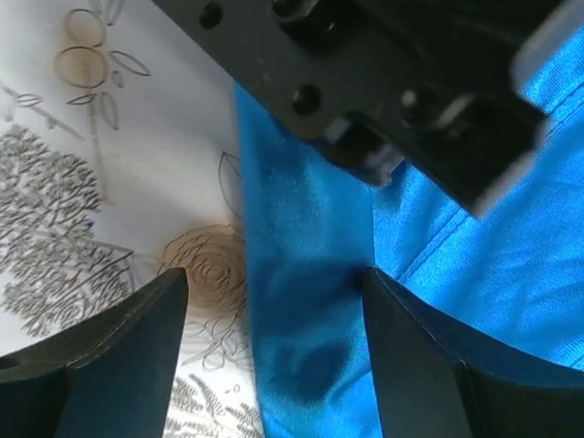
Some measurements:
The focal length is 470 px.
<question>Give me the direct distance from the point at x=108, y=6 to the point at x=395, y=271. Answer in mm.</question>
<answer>about 127 millimetres</answer>
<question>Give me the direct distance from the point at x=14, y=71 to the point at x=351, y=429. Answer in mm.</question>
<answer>about 166 millimetres</answer>
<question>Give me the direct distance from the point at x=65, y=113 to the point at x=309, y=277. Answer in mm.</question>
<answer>about 88 millimetres</answer>
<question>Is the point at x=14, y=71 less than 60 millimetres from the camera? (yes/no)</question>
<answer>no</answer>
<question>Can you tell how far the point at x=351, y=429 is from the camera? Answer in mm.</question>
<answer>about 181 millimetres</answer>
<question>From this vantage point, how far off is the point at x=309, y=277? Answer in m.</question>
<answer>about 0.154 metres</answer>
